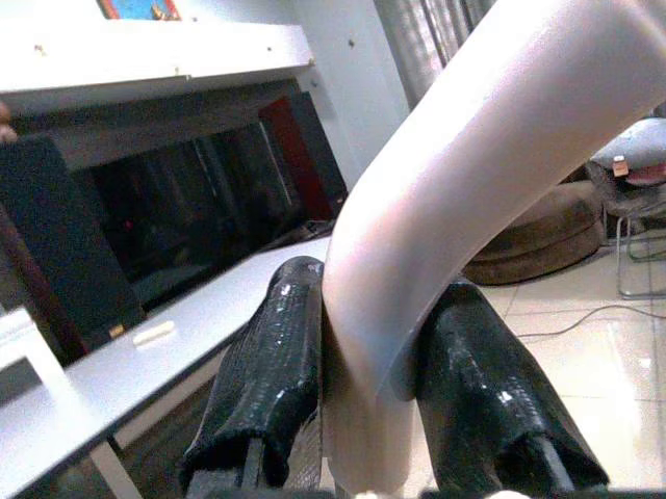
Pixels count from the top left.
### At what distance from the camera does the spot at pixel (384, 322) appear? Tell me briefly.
6.7 centimeters, roughly.

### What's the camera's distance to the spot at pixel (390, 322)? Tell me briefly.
Around 6.7 centimeters.

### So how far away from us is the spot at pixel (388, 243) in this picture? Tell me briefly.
It's roughly 6.4 centimeters from the lens.

